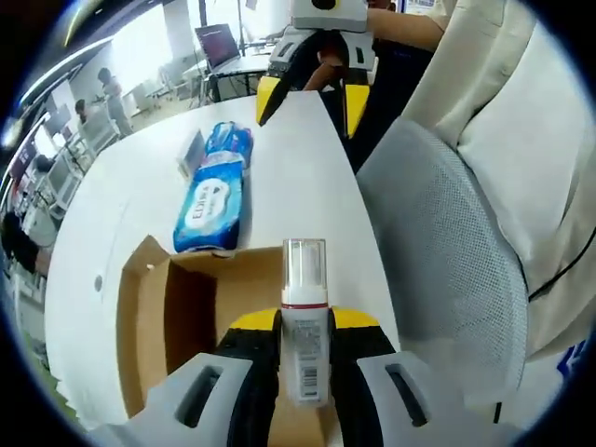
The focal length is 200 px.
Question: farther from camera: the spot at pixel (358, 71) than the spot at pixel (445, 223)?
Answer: No.

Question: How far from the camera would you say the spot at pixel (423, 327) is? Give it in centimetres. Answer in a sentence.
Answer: Its depth is about 23.7 centimetres.

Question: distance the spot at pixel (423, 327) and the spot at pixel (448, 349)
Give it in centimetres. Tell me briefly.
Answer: Around 6.3 centimetres.

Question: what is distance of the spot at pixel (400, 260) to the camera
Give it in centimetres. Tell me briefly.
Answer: 31.4 centimetres.

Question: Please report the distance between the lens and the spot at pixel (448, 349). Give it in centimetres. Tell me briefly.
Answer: 17.9 centimetres, roughly.

